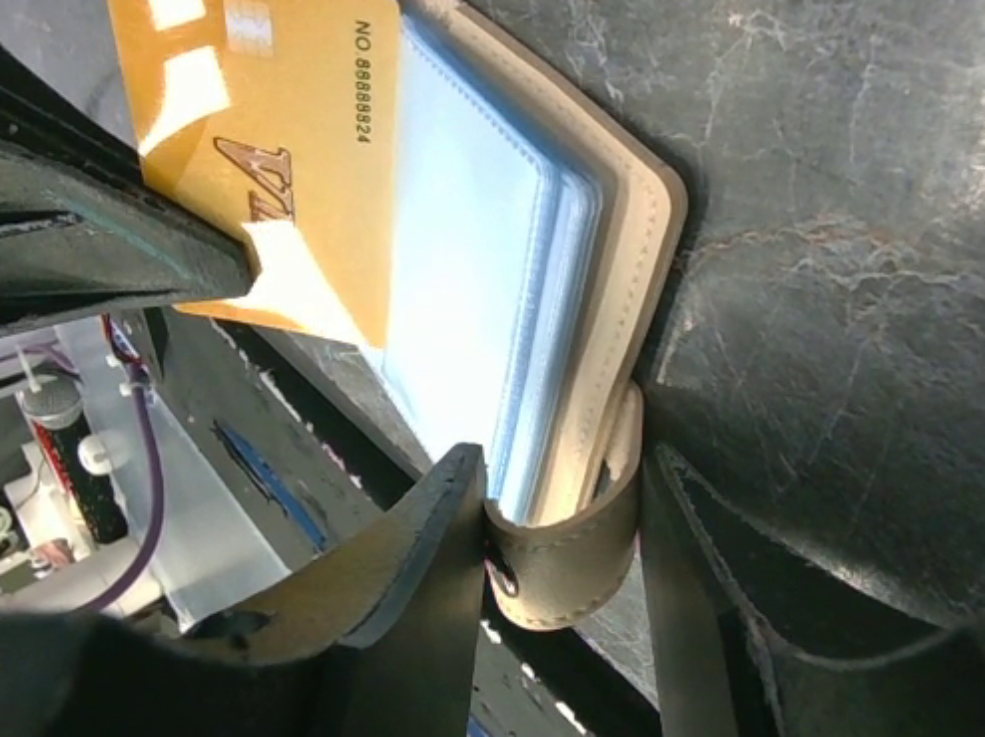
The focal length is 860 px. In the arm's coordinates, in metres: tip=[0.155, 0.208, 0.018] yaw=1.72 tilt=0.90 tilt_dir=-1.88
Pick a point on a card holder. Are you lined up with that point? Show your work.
Card holder: pixel (567, 554)
Where the gripper would land if it went straight down: (593, 443)
Error right in the picture ≈ 0.012 m (measured parallel to the ground, though from here the point appears left of the landing spot)
Error up in the picture ≈ -0.008 m
Picture right, in the arm's axes = (cos(yaw), sin(yaw)) = (cos(1.72), sin(1.72)) = (-0.149, 0.989)
Picture up, in the arm's axes = (-sin(yaw), cos(yaw)) = (-0.989, -0.149)
Move = error right · picture right + error up · picture up = 0.012 · (-0.149, 0.989) + (-0.008) · (-0.989, -0.149) = (0.006, 0.013) m
Target = tip + move = (0.155, 0.208) + (0.006, 0.013) = (0.161, 0.221) m
Distance to move = √(0.006² + 0.013²) = 0.014 m
Lined up (within 0.02 m)? 0.014 < 0.02, so yes
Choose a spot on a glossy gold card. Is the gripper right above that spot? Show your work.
Glossy gold card: pixel (256, 48)
Where the gripper would land if it went straight down: (593, 443)
Error right in the picture ≈ -0.071 m
Error up in the picture ≈ 0.060 m
Picture right, in the arm's axes = (cos(yaw), sin(yaw)) = (cos(1.72), sin(1.72)) = (-0.149, 0.989)
Picture up, in the arm's axes = (-sin(yaw), cos(yaw)) = (-0.989, -0.149)
Move = error right · picture right + error up · picture up = -0.071 · (-0.149, 0.989) + 0.060 · (-0.989, -0.149) = (-0.049, -0.079) m
Target = tip + move = (0.155, 0.208) + (-0.049, -0.079) = (0.106, 0.129) m
Distance to move = √((-0.049)² + (-0.079)²) = 0.093 m
Lined up (within 0.02 m)? 0.093 ≥ 0.02, so no
